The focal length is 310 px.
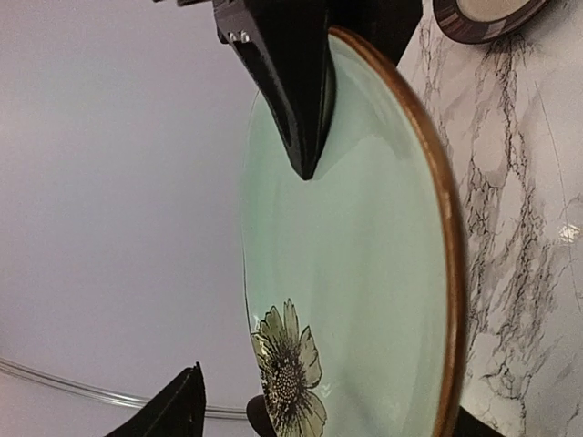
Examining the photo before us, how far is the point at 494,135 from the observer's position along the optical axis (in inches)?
9.44

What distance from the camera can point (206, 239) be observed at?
621 mm

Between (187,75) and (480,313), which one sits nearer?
(480,313)

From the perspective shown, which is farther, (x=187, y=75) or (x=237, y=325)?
(x=237, y=325)

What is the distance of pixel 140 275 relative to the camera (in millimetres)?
614

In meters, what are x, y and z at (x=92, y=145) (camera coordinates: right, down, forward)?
(-0.420, -0.162, 0.519)

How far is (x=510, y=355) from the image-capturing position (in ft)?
0.617

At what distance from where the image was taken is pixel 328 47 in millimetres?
80

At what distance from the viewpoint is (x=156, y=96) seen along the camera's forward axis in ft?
1.715

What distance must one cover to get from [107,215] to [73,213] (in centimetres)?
8.9

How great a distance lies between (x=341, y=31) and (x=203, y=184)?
55.3cm

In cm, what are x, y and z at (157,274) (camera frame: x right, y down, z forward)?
(-30.7, 11.0, 62.0)

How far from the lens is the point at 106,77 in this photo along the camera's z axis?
19.20 inches

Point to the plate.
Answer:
(364, 273)

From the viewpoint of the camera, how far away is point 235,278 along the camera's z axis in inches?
25.83

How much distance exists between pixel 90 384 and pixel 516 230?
1.007m

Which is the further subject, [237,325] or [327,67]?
[237,325]

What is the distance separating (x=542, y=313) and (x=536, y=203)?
0.084 m
